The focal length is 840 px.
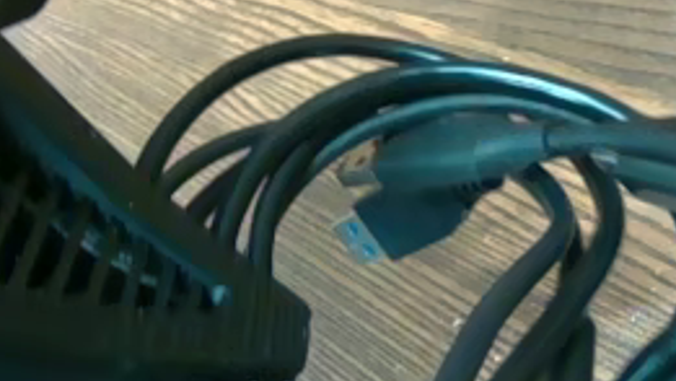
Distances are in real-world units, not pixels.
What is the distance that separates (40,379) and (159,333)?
0.055 ft

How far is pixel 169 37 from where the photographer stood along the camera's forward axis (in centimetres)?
43.4

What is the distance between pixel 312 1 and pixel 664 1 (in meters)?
0.158

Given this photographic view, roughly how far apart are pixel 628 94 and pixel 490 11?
6.7 centimetres

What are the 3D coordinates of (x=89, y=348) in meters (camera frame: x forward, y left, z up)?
(0.109, 0.032, -0.021)

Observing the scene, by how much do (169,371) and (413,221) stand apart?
5.4 cm

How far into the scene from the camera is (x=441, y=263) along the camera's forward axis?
11.58 inches

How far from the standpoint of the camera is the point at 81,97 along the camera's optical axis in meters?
0.473

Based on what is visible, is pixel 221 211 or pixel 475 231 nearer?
pixel 221 211

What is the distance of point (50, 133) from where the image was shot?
127 mm

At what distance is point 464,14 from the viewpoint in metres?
0.320

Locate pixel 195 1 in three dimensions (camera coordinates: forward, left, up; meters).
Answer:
(0.429, 0.069, 0.092)

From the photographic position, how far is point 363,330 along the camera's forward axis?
308mm

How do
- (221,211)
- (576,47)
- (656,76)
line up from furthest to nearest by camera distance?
(576,47)
(656,76)
(221,211)

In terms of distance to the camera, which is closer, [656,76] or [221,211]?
[221,211]

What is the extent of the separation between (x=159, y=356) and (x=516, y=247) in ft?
0.600

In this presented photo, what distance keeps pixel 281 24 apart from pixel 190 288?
0.270 meters

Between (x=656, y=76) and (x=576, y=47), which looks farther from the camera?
(x=576, y=47)

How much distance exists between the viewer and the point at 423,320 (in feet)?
0.959

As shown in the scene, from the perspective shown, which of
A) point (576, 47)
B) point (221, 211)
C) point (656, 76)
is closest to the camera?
point (221, 211)

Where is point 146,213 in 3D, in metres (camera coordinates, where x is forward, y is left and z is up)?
(0.130, 0.029, -0.004)

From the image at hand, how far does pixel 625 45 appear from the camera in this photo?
0.274 m

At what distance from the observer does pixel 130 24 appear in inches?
18.13
